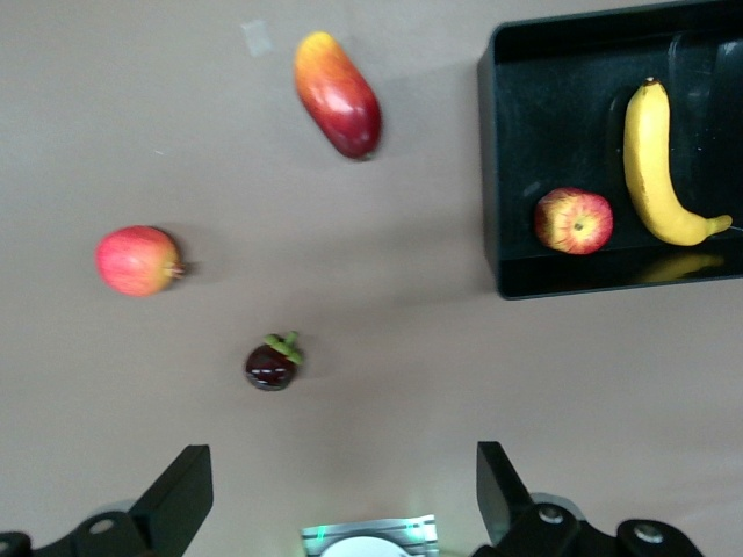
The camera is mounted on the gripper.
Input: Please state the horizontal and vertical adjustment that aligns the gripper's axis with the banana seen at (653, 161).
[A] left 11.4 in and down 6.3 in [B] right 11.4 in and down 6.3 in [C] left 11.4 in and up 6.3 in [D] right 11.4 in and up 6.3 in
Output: D
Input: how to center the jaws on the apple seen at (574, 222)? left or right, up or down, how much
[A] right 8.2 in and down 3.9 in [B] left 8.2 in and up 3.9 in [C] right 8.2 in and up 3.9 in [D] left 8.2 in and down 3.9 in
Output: C
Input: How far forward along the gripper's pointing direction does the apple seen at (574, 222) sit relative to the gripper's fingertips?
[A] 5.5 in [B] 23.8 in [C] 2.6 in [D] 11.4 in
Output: D
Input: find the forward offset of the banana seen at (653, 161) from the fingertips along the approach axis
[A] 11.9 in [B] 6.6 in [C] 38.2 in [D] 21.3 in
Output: A
